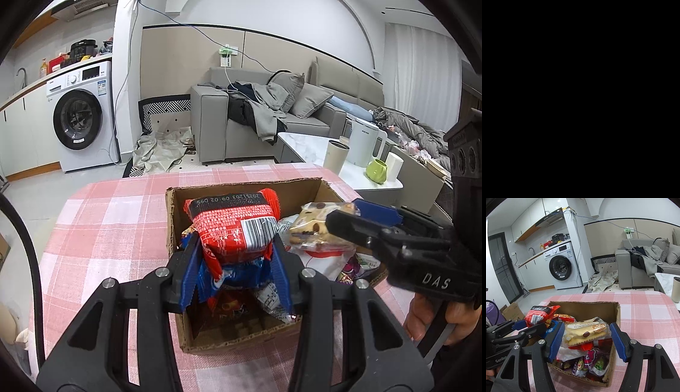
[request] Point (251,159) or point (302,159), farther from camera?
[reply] Point (251,159)
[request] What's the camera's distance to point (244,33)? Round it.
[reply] 1.6 metres
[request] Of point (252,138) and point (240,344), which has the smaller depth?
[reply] Point (240,344)
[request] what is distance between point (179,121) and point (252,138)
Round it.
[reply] 1.0 metres
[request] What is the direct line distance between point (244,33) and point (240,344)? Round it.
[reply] 2.5 metres
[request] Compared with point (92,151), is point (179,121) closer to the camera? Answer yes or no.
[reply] No
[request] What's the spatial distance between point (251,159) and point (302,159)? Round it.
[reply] 0.8 metres
